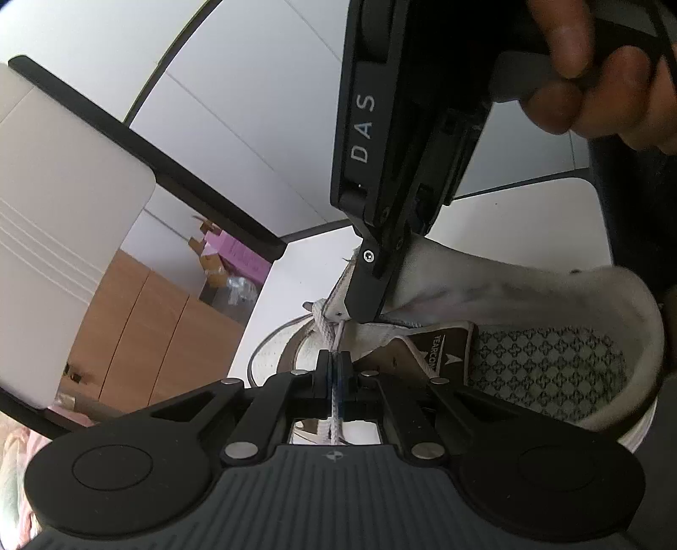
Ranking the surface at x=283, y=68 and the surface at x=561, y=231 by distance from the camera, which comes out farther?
surface at x=283, y=68
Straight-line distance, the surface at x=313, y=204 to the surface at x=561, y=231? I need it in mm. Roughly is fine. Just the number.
770
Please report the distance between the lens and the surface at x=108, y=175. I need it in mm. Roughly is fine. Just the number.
268
